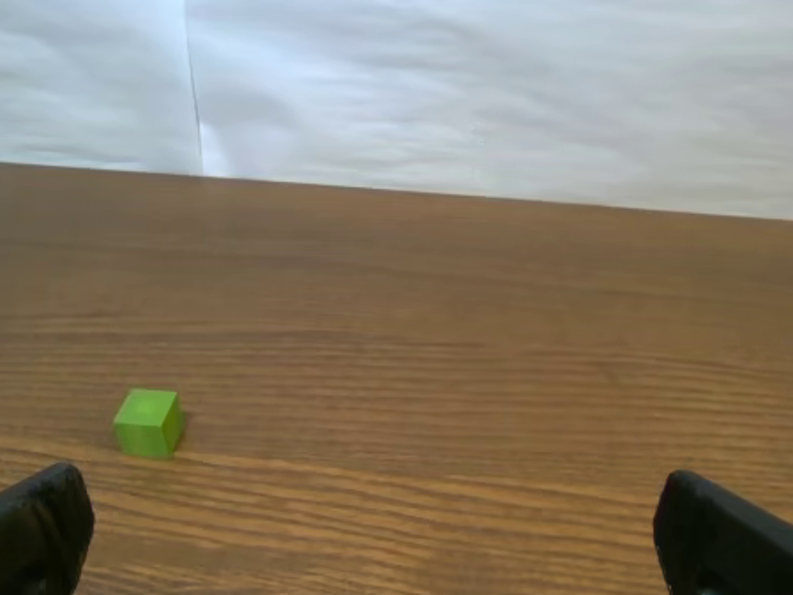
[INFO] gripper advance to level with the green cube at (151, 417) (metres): 0.176
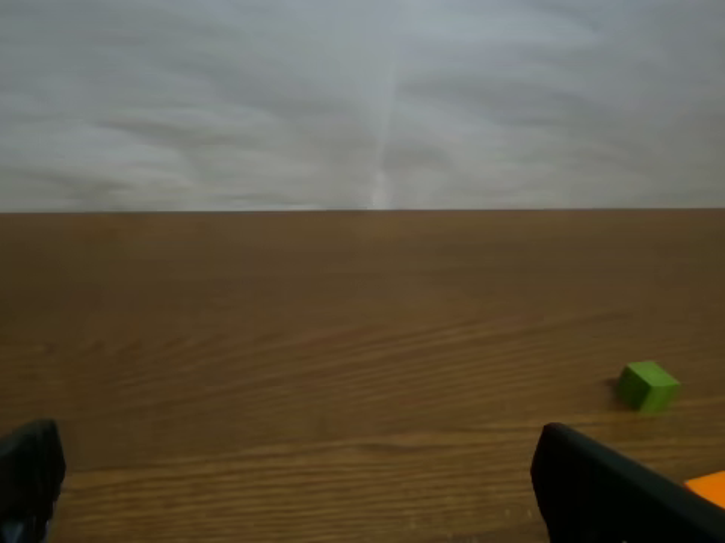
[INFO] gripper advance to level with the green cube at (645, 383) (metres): 0.235
